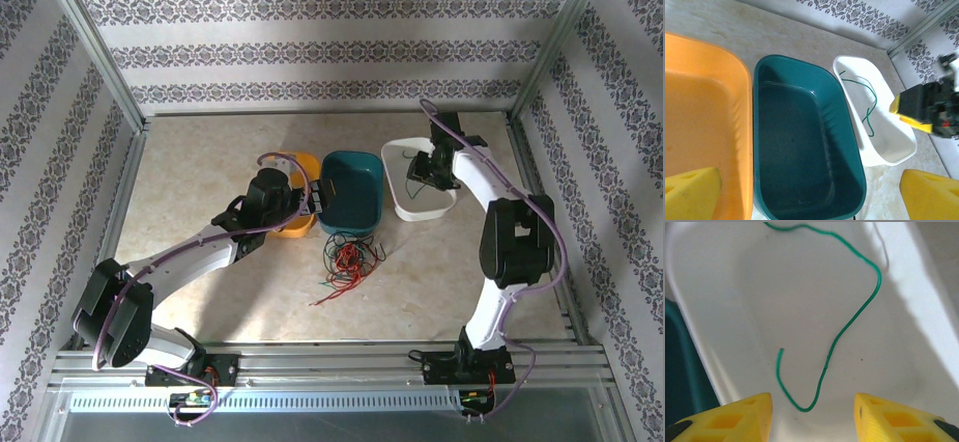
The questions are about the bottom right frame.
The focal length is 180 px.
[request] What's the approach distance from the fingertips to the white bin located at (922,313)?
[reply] ~5 centimeters
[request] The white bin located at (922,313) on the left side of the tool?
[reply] no
